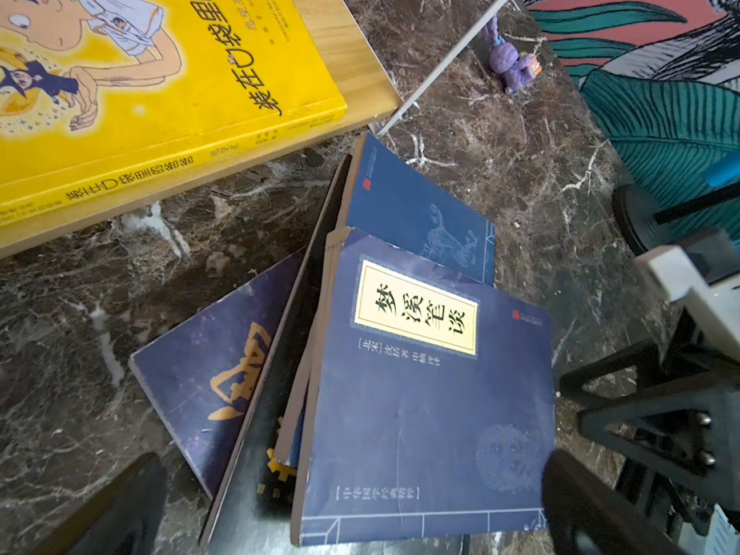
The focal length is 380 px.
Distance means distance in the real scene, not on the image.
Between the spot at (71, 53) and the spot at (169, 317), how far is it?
131 mm

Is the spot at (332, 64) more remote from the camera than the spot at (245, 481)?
yes

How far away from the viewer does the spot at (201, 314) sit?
186 mm

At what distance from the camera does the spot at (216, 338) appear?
189 mm

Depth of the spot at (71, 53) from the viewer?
169 mm

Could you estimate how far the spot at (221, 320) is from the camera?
192 mm

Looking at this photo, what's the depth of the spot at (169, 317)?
213 mm

